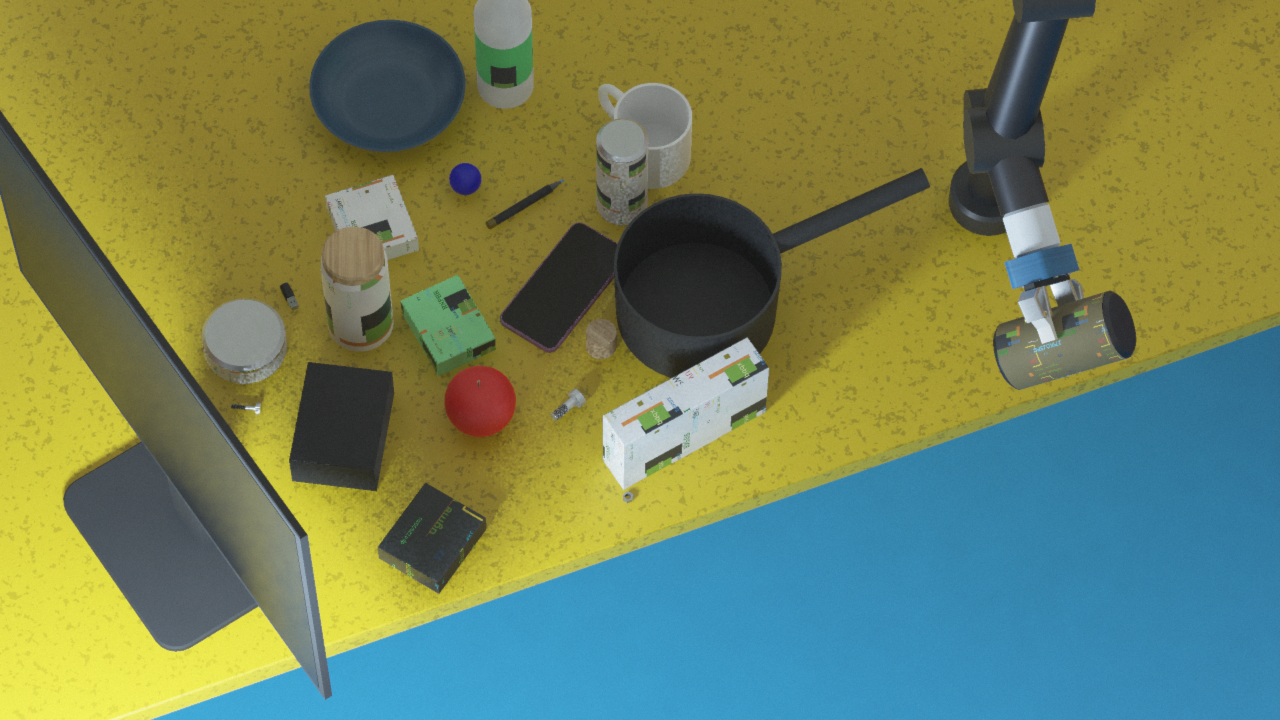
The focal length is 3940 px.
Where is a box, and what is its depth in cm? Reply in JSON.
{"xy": [685, 413], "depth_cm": 389.8}
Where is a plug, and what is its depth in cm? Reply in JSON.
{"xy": [289, 295], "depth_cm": 405.5}
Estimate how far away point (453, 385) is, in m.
3.955
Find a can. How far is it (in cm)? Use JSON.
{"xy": [1075, 346], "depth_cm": 369.3}
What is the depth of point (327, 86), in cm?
417.0
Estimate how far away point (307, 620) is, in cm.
357.6
